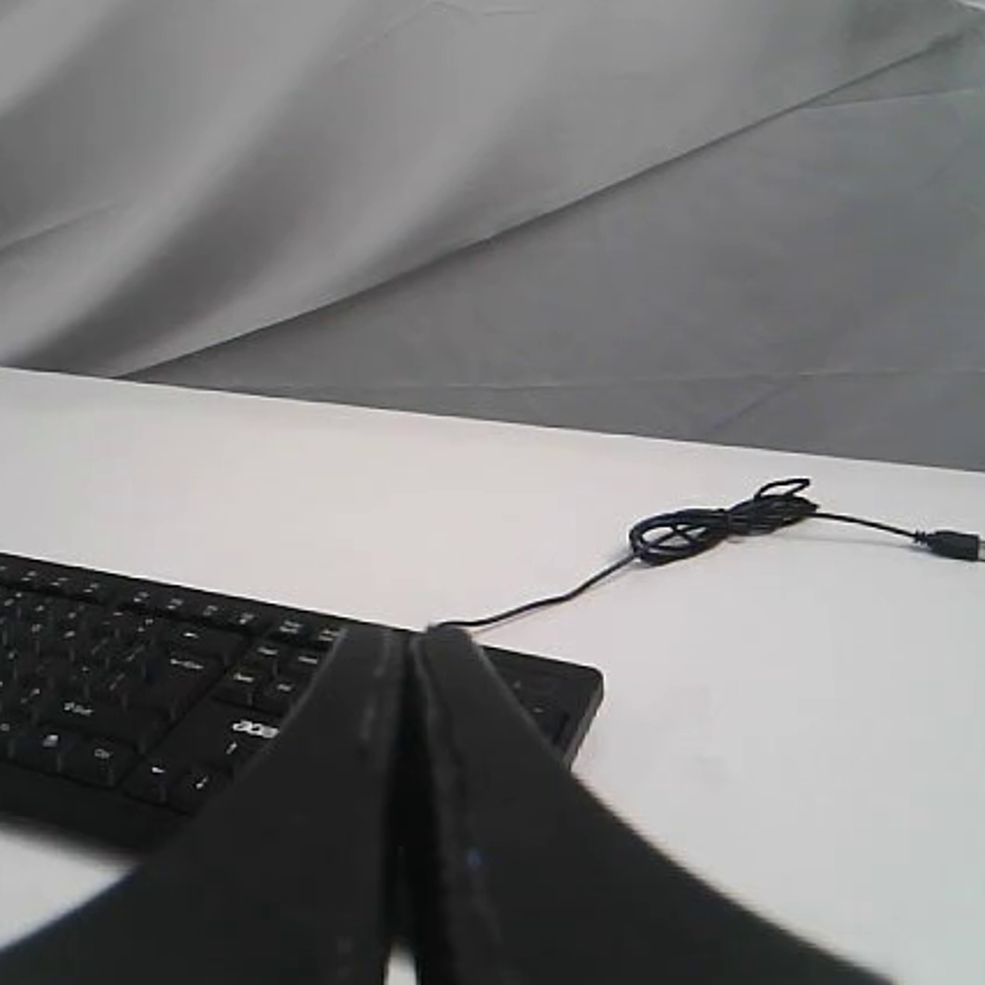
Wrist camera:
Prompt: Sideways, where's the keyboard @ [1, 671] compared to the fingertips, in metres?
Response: 0.161 metres to the left, more or less.

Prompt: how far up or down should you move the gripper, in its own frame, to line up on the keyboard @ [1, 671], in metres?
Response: Move 0.182 metres down.

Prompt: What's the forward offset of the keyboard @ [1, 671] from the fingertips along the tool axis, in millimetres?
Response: Something like 319 millimetres.

